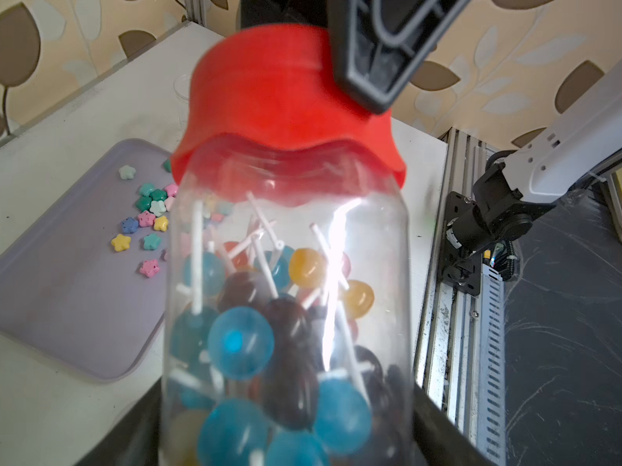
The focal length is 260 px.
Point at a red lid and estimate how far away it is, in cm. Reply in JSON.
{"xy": [265, 94], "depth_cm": 6.7}
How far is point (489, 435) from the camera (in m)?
0.334
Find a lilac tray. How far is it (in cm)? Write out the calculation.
Location: (63, 293)
Endpoints: (42, 352), (147, 142)
Size in pixels = √((147 − 42)² + (352 − 142)²) = 235 px
Actual size ≈ 31.8 cm
Distance from the camera = focal length × actual size ÷ size in pixels = 260 × 31.8 ÷ 235 = 35.2 cm
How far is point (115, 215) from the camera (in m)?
0.387
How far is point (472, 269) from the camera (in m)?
0.436
